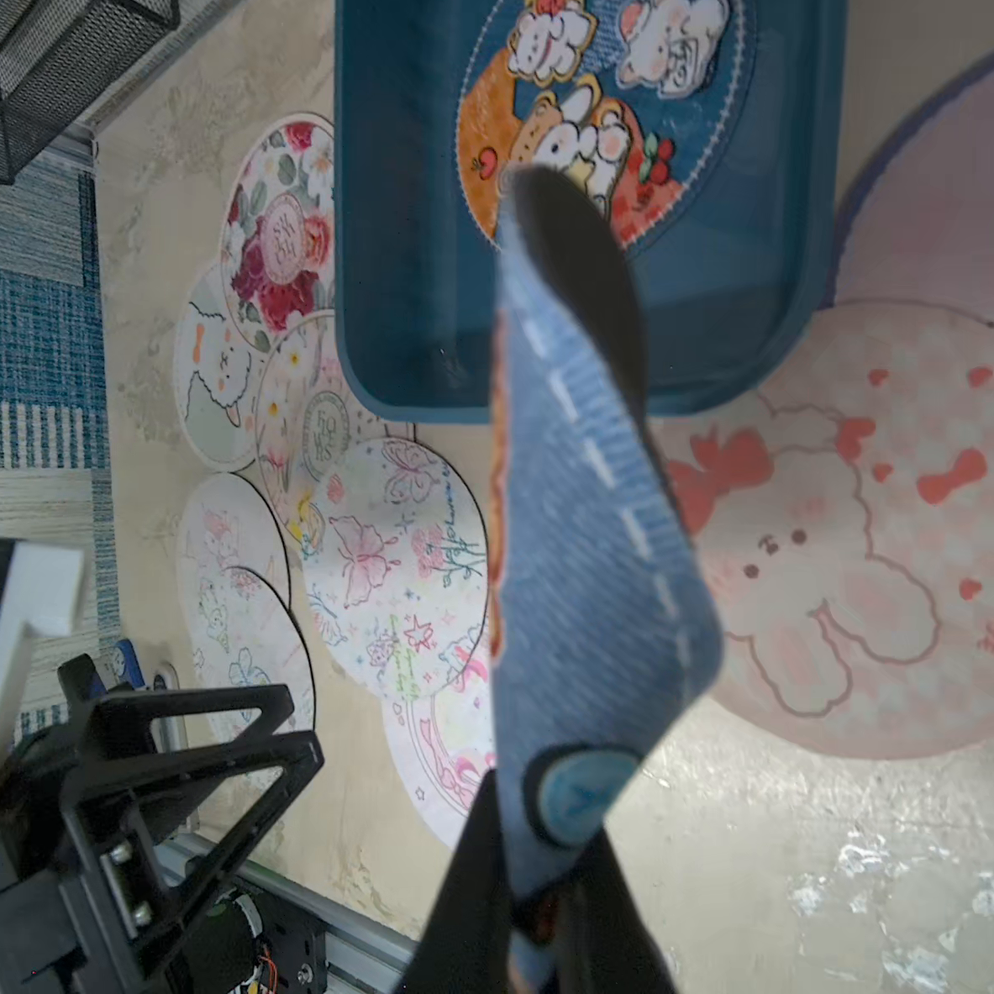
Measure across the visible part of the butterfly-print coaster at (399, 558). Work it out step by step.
True span ≈ 17.5 cm
Edges: (395, 439), (395, 699)
Apparent span = 699 − 439 = 260 px
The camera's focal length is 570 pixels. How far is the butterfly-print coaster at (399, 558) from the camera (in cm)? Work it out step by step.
Distance = focal length × true span / apparent span = 570 × 17.5 / 260 = 38.4 cm
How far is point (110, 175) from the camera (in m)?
0.633
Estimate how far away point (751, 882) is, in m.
0.282
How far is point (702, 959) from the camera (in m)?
0.296
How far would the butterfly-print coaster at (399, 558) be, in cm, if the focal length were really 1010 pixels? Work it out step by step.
Distance = focal length × true span / apparent span = 1010 × 17.5 / 260 = 68.0 cm
